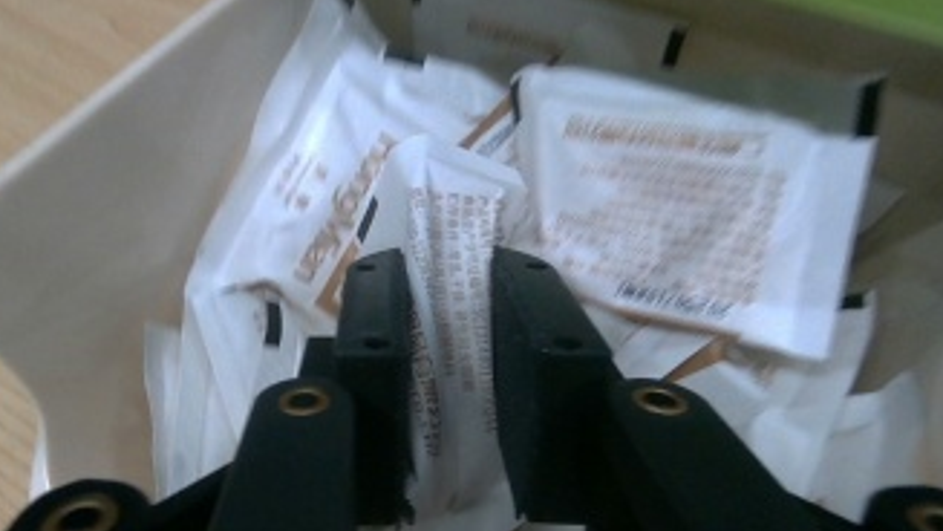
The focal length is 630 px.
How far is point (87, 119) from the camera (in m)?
0.101
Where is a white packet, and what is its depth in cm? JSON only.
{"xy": [696, 194], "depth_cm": 11.6}
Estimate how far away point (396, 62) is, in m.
0.145
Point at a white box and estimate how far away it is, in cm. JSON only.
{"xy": [62, 249], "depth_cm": 10.7}
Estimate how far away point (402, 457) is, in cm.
7.9
